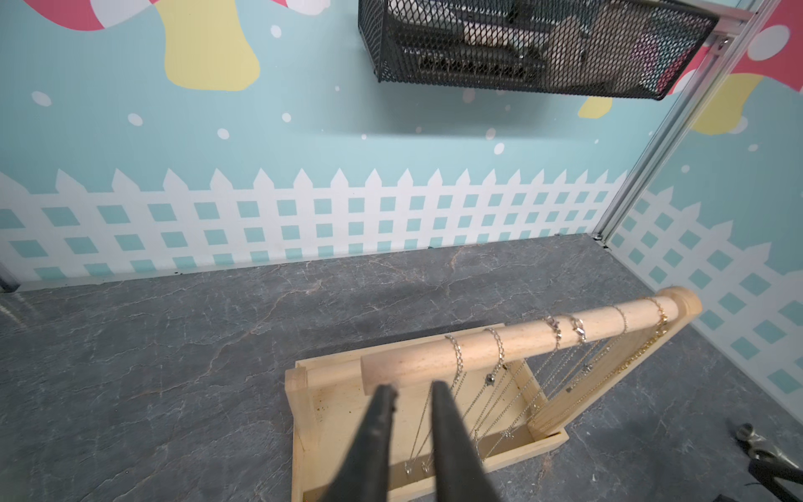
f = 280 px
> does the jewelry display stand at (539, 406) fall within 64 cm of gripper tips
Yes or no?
yes
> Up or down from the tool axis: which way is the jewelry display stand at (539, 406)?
down
